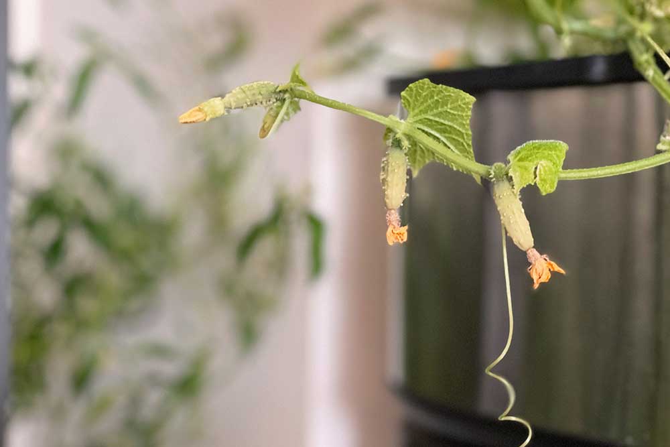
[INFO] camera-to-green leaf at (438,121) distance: 429 millimetres.
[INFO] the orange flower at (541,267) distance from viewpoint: 395 millimetres.
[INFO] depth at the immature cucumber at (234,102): 392 millimetres.
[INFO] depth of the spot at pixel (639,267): 536 millimetres.
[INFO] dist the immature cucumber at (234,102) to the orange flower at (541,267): 131 millimetres.
